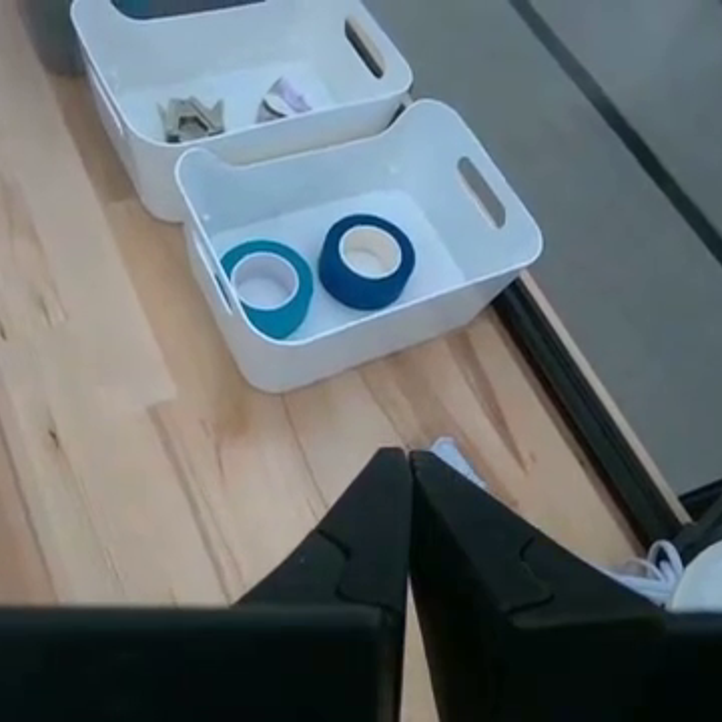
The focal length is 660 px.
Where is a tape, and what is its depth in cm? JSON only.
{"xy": [370, 253], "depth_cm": 43.7}
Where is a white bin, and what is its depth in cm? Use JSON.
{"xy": [217, 53], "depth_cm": 48.7}
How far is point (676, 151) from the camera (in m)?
1.956
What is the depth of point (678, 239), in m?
1.775
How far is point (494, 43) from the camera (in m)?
2.034
